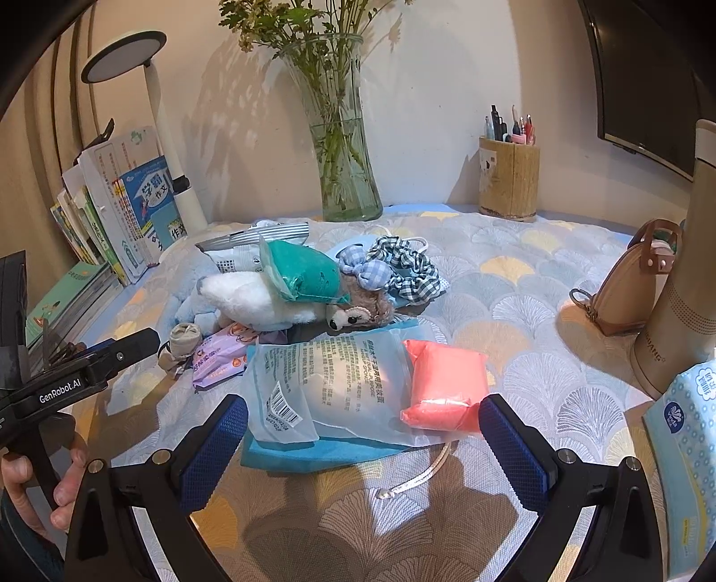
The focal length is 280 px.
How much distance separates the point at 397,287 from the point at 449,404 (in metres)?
0.111

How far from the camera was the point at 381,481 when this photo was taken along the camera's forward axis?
127 millimetres

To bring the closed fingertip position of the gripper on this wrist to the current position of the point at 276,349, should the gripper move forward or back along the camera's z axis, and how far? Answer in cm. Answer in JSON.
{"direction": "forward", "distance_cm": 3.3}

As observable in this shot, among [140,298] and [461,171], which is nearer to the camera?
[140,298]

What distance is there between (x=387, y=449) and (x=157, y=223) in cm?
58.7

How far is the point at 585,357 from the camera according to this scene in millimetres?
153

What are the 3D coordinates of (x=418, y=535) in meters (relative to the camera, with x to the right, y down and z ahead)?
(0.028, 0.105, 0.101)

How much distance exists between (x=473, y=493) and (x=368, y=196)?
387 mm

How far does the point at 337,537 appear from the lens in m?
0.105

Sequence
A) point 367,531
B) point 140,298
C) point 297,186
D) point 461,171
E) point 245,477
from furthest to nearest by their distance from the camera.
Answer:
1. point 297,186
2. point 461,171
3. point 140,298
4. point 245,477
5. point 367,531

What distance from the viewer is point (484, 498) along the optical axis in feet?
0.356

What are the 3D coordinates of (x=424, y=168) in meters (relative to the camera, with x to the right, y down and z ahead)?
(0.102, -0.242, 0.392)

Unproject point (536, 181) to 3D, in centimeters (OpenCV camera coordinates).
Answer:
(24.5, -18.9, 29.4)

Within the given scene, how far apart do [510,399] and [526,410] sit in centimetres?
1.3

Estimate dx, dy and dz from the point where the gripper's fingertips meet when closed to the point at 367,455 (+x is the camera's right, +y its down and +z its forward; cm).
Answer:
(0.2, 3.7, 0.5)

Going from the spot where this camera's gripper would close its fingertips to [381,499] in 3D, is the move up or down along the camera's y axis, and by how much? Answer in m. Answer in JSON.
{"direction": "down", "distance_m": 0.056}

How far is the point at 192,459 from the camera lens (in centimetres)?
6.2

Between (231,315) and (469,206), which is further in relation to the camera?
(469,206)

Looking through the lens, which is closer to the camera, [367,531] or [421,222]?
[367,531]

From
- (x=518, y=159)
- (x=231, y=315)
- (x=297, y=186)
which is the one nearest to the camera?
(x=231, y=315)

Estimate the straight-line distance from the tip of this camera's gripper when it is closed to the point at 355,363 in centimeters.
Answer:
1.9

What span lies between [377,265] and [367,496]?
0.472 ft

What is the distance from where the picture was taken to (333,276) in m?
0.177

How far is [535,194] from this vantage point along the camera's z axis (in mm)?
309

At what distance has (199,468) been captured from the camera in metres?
0.064

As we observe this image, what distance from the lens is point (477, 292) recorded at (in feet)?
0.750

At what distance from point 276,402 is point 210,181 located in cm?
53.7
